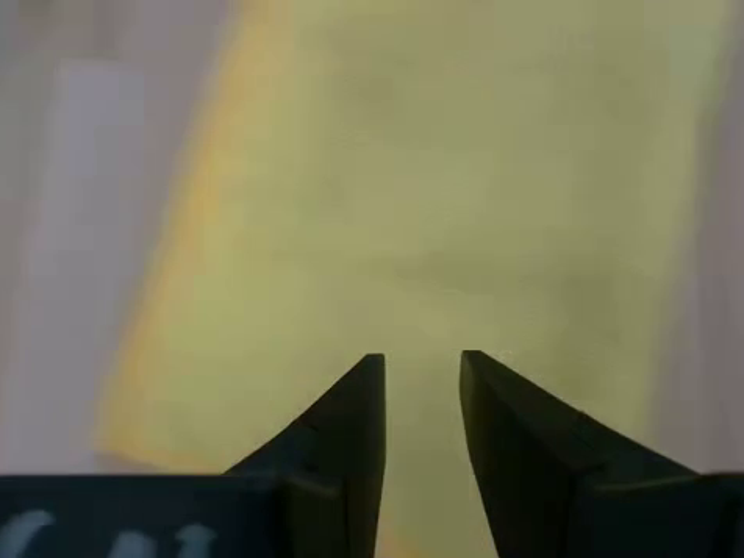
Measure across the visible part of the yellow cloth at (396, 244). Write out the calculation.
True span ≈ 14.8 cm
Opposite edges: (175, 197), (664, 303)
Apparent span = √((664 − 175)² + (303 − 197)²) = 500 px
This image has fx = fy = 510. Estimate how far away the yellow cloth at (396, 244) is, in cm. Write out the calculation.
Distance from the camera = focal length × true span ÷ apparent span = 510 × 14.8 ÷ 500 = 15.1 cm
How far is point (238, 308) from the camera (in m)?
0.154
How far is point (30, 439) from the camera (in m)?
0.160
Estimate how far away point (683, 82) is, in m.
0.140
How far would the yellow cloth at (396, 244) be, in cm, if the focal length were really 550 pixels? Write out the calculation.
Distance from the camera = focal length × true span ÷ apparent span = 550 × 14.8 ÷ 500 = 16.3 cm
